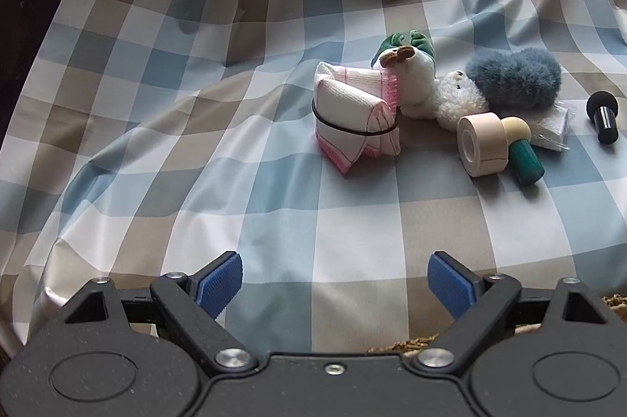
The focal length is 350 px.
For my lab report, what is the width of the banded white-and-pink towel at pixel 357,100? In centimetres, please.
6.5 cm
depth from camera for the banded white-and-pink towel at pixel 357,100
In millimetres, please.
245 mm
